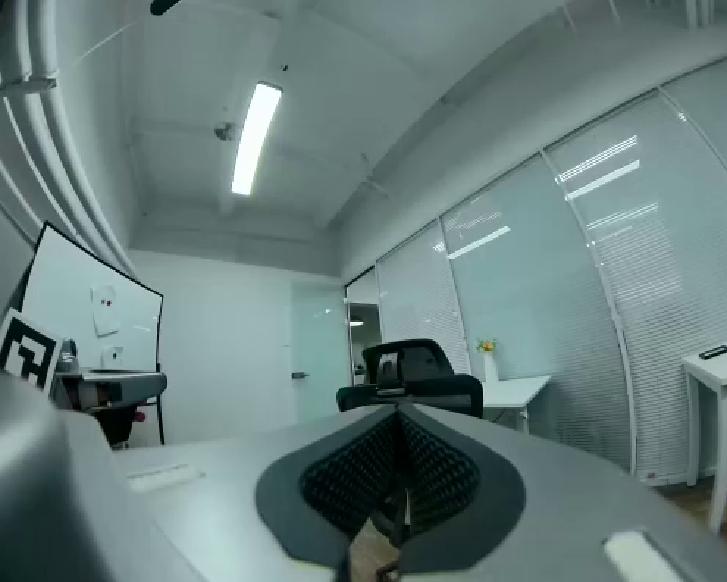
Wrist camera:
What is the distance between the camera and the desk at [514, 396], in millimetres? Maybe 885 mm.
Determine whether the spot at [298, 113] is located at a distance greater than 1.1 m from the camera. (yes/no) yes
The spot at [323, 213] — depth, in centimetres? Approximately 345.6 cm.
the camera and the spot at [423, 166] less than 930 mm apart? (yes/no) no
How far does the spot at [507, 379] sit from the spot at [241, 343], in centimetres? Best guess: 287.3 cm.
